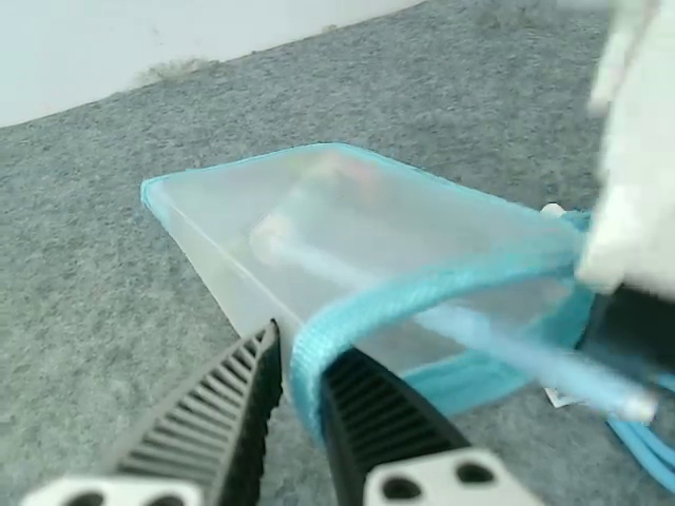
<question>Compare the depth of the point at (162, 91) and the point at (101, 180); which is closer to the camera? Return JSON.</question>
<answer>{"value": "point at (101, 180)"}</answer>
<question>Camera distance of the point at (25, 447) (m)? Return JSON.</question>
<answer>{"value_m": 0.194}</answer>
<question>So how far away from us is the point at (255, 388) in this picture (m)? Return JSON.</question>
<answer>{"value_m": 0.101}</answer>
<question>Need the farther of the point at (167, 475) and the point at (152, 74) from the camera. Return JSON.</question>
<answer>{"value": "point at (152, 74)"}</answer>
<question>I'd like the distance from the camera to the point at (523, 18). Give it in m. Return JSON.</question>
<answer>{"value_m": 0.374}</answer>
